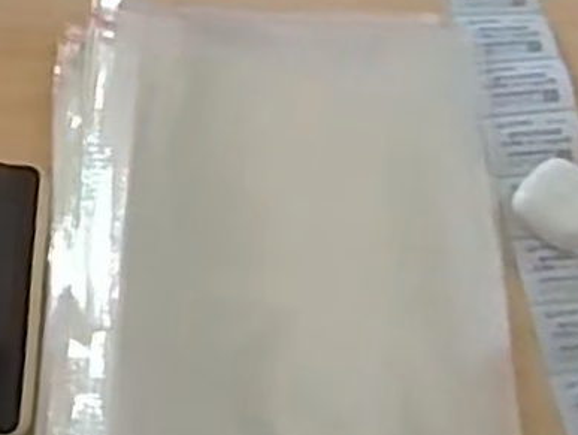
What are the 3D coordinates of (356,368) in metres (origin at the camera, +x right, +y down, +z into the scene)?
(0.034, 0.079, 0.579)

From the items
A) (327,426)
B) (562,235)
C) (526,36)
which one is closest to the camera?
(327,426)

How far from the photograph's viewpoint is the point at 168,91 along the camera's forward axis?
2.159 ft

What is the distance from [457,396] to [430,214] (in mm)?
101

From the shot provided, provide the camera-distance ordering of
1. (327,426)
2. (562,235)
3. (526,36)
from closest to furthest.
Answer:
(327,426), (562,235), (526,36)

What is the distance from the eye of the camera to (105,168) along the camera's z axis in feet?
2.026

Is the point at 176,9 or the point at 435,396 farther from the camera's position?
the point at 176,9

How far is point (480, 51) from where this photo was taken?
691mm

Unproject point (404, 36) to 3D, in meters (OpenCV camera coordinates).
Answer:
(0.067, -0.107, 0.665)

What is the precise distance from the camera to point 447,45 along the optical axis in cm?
66.6

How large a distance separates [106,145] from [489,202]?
0.716 ft

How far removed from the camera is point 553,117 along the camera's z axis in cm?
67.5

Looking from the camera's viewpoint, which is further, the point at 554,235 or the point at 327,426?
the point at 554,235

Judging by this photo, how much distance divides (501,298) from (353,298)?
0.080 metres

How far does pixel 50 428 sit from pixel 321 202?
19.8 centimetres

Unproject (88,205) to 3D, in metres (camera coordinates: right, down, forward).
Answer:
(-0.112, -0.007, 0.605)

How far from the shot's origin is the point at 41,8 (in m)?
0.667

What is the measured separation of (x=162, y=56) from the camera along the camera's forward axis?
66.5cm

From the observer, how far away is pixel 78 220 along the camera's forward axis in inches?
23.65

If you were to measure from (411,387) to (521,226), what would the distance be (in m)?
0.123

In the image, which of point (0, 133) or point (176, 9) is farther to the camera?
point (176, 9)

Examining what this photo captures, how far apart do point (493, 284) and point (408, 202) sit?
0.063 m

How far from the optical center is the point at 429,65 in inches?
25.89
